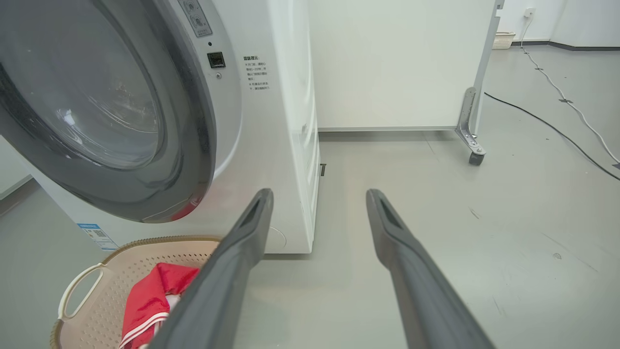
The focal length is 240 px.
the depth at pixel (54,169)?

40.7 cm

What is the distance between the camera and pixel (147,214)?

39.9 cm

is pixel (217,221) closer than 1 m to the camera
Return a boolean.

True

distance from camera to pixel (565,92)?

128.4 cm

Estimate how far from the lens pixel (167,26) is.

22.2 cm

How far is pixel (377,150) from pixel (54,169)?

92.3 cm

